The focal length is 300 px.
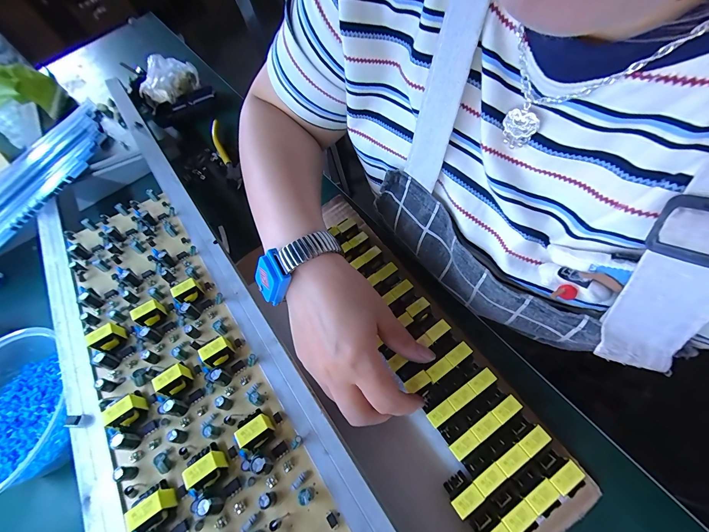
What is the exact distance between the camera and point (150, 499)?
17.7 cm

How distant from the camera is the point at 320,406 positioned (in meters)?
0.22

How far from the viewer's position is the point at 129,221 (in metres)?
0.33

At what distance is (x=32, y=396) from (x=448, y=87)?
472 mm

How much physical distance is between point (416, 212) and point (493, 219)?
6.3cm

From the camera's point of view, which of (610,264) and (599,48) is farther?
(610,264)

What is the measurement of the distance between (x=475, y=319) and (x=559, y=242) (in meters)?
0.11

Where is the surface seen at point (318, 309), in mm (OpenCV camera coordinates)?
(-24, 29, 202)

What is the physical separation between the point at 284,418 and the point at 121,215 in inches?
11.71

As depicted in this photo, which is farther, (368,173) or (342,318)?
(368,173)

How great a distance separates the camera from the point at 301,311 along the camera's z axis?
0.703 feet

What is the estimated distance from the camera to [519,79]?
0.522 ft

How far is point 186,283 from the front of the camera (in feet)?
0.85

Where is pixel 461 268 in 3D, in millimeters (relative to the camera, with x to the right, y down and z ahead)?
(81, 2, 228)

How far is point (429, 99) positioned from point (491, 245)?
10.6cm

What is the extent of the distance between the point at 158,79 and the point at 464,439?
70.0cm

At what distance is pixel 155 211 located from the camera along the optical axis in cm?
33.8

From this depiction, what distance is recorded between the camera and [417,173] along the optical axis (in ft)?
0.76

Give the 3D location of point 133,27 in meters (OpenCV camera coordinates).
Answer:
(-0.662, -0.713, 0.900)

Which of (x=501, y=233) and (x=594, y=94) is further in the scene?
(x=501, y=233)

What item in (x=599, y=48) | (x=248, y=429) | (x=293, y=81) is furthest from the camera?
(x=293, y=81)

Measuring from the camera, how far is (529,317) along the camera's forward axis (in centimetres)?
20.9

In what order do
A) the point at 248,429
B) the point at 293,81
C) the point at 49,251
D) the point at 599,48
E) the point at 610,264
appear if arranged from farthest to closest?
the point at 49,251 → the point at 293,81 → the point at 248,429 → the point at 610,264 → the point at 599,48
